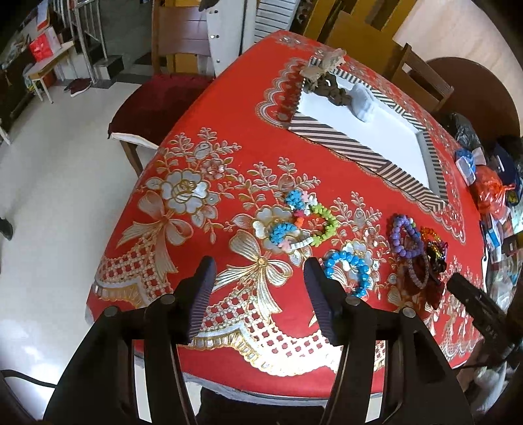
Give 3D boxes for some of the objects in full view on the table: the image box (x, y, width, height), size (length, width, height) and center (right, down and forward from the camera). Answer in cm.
multicolored beaded bracelet: [269, 190, 72, 60], [6.7, 6.5, 1.6], [4.8, 1.4, 20.3] cm

